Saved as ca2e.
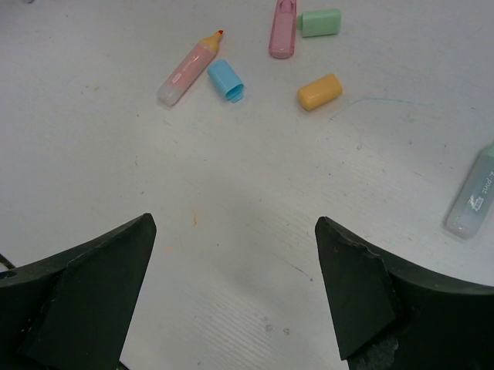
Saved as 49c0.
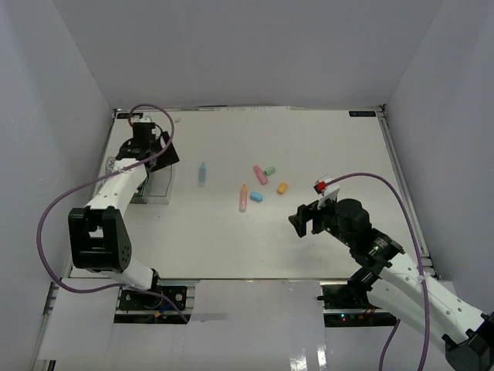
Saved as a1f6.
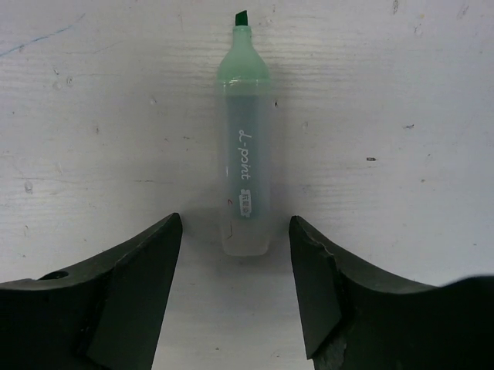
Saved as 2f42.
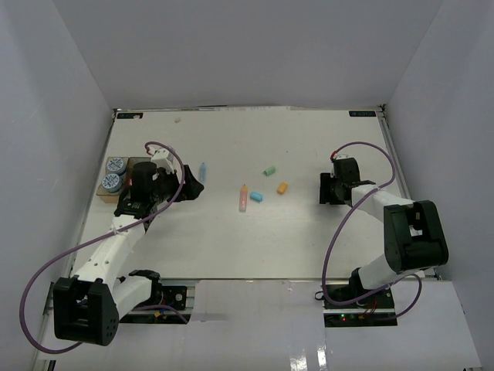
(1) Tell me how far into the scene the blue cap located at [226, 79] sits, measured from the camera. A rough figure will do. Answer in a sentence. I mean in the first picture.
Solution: It's 308 mm away.
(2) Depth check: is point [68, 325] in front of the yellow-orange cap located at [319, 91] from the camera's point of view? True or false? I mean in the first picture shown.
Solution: true
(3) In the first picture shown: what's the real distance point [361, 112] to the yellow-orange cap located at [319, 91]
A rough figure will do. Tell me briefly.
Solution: 47 mm or so.
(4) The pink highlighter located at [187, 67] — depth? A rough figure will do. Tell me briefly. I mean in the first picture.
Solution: 323 mm.
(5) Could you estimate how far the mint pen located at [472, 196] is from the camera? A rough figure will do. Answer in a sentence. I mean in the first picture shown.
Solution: The depth is 254 mm.
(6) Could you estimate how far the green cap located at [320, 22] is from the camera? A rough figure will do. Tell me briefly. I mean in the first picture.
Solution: Roughly 311 mm from the viewpoint.
